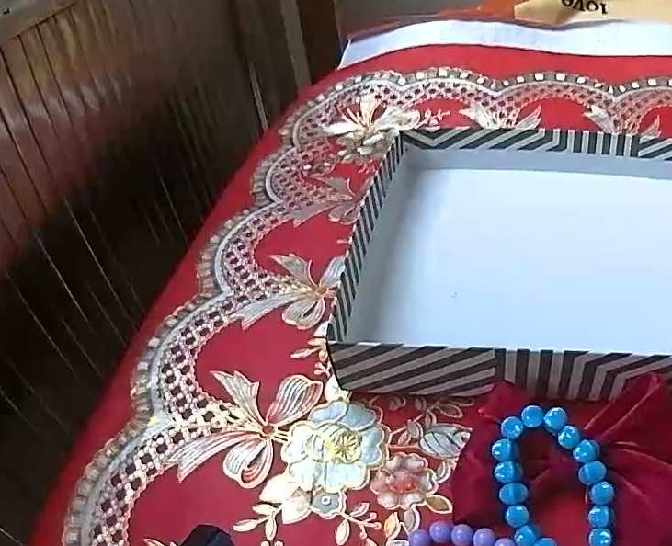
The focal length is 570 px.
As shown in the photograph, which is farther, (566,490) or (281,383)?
(281,383)

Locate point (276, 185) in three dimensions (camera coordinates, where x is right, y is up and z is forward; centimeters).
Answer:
(-5.1, 7.3, 46.6)

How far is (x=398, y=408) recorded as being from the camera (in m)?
0.269

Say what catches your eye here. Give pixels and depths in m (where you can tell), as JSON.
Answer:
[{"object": "shallow black-and-white striped cardboard tray", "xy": [654, 373], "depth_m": 0.202}, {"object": "dark red velvet pouch", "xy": [645, 511], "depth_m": 0.181}, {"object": "blue glossy-bead bracelet", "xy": [549, 497]}]

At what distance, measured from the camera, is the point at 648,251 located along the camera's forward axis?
320 millimetres

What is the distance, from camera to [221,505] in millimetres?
248

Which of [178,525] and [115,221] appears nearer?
[178,525]

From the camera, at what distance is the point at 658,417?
197 mm

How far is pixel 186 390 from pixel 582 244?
0.256m

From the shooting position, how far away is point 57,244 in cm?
44.2

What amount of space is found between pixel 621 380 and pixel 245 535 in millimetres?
184

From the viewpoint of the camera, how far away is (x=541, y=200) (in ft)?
1.243

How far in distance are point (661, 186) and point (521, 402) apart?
25.7cm

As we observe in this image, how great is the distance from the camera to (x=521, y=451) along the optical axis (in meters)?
0.211

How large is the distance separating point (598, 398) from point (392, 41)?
1.495 ft

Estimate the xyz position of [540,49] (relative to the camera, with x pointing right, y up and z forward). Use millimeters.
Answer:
(188, 232, 513)

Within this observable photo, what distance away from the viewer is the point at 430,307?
0.315m

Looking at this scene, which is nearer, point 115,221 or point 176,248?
point 115,221
